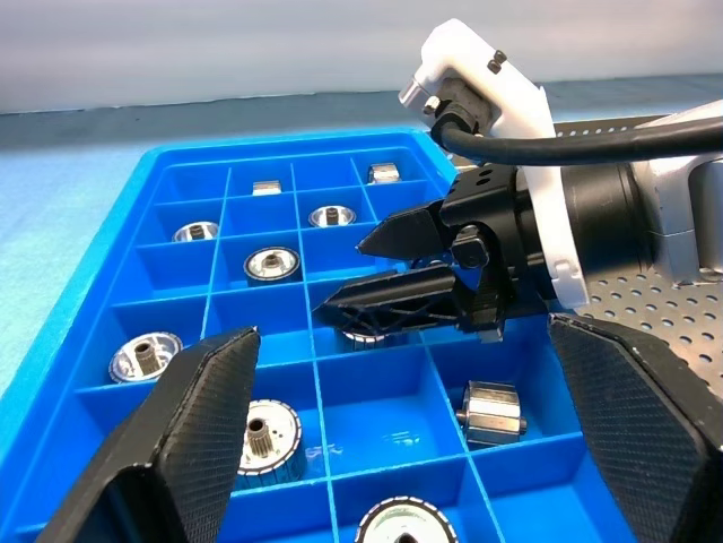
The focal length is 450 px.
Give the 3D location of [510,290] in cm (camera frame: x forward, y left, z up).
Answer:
(17.5, -5.8, -0.6)

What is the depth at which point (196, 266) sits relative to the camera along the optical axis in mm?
282

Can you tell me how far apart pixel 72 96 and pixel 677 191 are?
0.75 m

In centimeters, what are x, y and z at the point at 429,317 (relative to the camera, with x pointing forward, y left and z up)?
(19.8, -3.0, -1.8)

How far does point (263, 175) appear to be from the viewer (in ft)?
1.22

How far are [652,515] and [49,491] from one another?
18.2 centimetres

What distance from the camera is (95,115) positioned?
0.61m

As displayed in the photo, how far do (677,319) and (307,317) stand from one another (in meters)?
0.24

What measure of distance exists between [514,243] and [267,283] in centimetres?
14.9

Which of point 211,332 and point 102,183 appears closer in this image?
point 211,332

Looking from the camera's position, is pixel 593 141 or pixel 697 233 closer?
pixel 593 141

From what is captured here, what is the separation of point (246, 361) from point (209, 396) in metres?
0.02

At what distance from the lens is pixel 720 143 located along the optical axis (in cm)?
8.9

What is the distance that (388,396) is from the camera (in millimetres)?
230

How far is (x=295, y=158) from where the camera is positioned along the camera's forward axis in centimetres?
36.9

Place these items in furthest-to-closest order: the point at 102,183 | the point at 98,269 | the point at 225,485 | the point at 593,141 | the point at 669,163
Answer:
the point at 102,183 > the point at 98,269 > the point at 669,163 > the point at 593,141 > the point at 225,485

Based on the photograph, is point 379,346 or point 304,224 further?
point 304,224

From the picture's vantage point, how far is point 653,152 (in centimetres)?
9.7

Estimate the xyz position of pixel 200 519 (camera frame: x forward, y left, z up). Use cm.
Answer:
(6.9, 2.5, -3.8)

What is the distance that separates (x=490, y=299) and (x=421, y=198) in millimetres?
183

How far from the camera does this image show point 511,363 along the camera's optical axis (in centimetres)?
23.2

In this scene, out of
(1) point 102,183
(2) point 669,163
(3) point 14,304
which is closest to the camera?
(2) point 669,163

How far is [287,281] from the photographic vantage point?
0.26 meters
